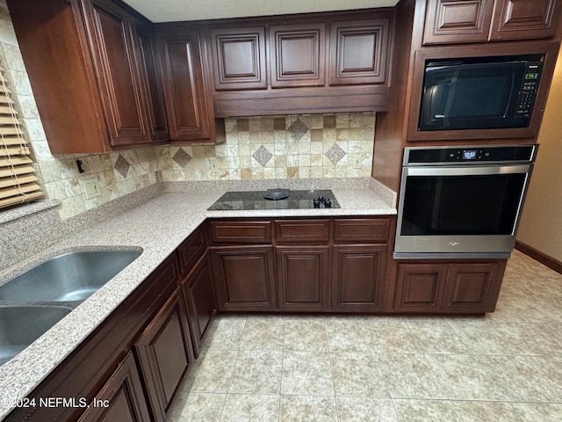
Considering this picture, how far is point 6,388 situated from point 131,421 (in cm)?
57

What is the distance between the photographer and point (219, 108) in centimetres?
188

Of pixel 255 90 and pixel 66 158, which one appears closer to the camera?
pixel 66 158

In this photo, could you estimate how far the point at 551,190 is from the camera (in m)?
2.54

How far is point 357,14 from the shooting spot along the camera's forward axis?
1.67 m

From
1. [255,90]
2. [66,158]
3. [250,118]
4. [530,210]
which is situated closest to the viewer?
[66,158]

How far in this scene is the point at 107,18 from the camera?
4.42 feet

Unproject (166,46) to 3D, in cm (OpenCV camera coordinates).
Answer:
(-81, -116, 180)

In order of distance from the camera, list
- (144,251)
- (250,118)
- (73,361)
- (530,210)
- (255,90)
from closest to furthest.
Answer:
(73,361) < (144,251) < (255,90) < (250,118) < (530,210)

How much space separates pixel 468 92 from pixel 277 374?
201 centimetres

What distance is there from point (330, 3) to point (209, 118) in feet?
3.55

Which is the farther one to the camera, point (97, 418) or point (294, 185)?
point (294, 185)

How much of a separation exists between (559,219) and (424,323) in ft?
6.10

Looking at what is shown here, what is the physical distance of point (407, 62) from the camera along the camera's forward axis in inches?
58.1

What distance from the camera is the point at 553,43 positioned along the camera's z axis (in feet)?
4.47

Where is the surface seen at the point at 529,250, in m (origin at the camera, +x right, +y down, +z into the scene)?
(2.75, 0.43, 2.82)

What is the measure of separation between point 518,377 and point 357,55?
2235 mm

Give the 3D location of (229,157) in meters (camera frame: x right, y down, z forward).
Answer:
(-0.46, -0.48, 2.29)

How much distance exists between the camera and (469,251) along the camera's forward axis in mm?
1731

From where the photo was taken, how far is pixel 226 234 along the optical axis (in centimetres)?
182

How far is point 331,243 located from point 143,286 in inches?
47.4

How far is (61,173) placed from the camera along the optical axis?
1.42m

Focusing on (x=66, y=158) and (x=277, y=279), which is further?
(x=277, y=279)
